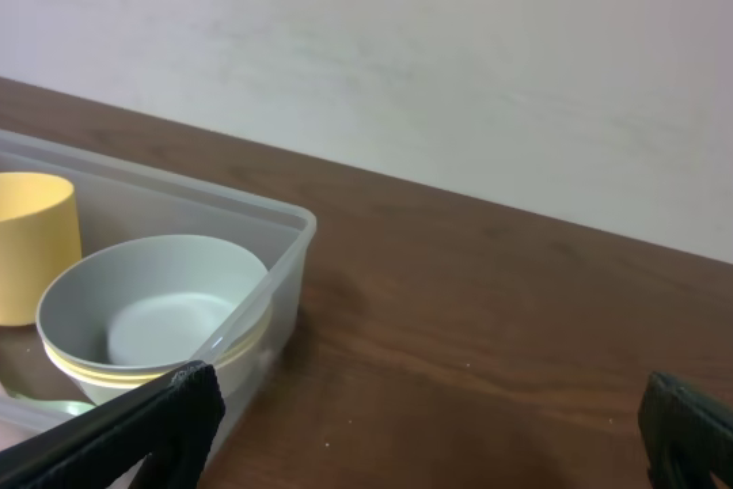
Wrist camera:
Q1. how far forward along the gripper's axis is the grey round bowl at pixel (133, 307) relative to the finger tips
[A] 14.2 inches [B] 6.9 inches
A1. B

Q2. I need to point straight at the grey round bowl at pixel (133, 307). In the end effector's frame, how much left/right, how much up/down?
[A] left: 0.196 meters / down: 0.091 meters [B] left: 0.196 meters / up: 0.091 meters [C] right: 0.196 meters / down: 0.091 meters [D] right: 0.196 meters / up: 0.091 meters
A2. A

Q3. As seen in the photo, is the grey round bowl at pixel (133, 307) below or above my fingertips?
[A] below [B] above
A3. B

